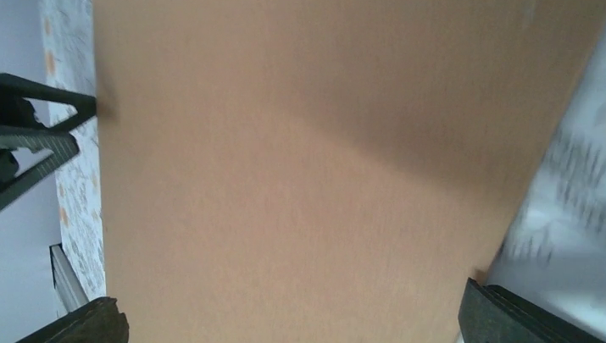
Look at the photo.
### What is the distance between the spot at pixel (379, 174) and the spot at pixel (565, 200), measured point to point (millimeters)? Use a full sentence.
The spot at pixel (565, 200) lies at a distance from the spot at pixel (379, 174) of about 47 millimeters.

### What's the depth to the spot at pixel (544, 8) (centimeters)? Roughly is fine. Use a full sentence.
The estimated depth of the spot at pixel (544, 8) from the camera is 8 centimeters.

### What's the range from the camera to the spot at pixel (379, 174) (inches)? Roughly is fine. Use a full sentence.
The spot at pixel (379, 174) appears at a camera distance of 4 inches.

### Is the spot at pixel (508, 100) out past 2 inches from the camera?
yes

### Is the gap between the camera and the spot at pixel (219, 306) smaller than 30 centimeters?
yes

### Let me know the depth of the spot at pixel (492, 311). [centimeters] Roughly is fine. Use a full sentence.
Relative to the camera, the spot at pixel (492, 311) sits at a depth of 8 centimeters.

